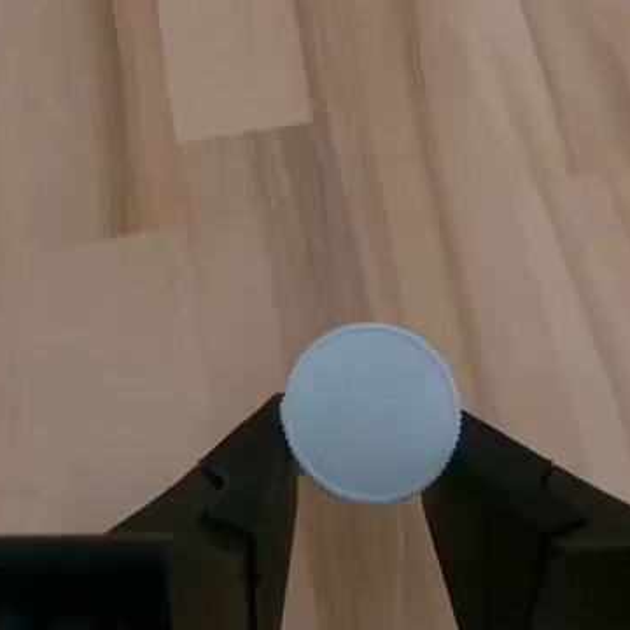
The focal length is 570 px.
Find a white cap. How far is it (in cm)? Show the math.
Position in the image: (370, 403)
Edge pixels: (282, 413), (459, 413)
Span in pixels = 459 − 282 = 177 px
Actual span ≈ 2.6 cm
Depth = focal length × actual span / span in pixels = 570 × 2.6 / 177 = 8.4 cm
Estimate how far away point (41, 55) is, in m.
0.175
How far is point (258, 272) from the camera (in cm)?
15.6
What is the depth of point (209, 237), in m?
0.159
